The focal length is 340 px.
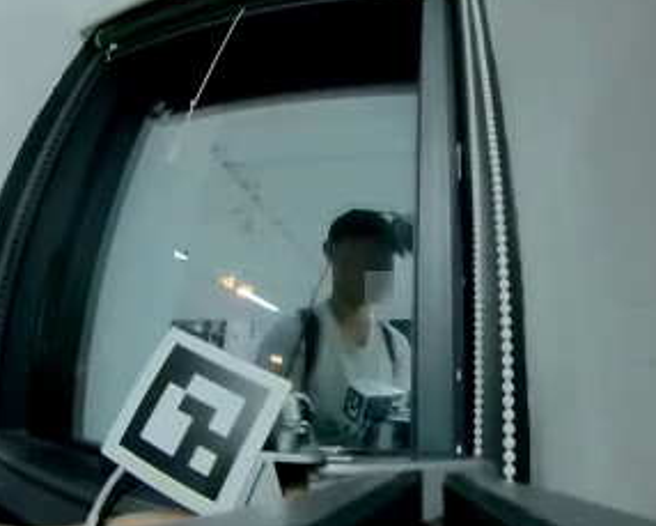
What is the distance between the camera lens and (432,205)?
12.43 inches

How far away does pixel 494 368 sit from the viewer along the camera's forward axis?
21.4 cm

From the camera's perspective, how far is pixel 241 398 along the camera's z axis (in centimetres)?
15.0

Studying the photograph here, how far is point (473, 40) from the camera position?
1.111ft

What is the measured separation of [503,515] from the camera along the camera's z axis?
61 millimetres

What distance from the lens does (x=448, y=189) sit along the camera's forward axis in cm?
31.7

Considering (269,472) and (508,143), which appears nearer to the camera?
(269,472)

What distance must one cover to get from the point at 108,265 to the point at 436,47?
0.689m

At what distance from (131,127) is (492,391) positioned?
84.6 centimetres

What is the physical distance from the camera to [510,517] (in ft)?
0.191

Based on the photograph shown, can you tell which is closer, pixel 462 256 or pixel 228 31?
pixel 462 256

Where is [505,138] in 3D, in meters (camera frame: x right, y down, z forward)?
(0.154, -0.117, 0.278)

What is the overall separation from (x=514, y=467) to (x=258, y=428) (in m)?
0.173

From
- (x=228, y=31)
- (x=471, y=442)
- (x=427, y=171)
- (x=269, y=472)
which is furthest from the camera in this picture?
(x=228, y=31)

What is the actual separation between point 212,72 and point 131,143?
238 millimetres

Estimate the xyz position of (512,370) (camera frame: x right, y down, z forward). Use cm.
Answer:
(12.6, 7.5, 20.9)

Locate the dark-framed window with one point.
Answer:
(271, 173)

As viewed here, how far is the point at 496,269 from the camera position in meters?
0.238
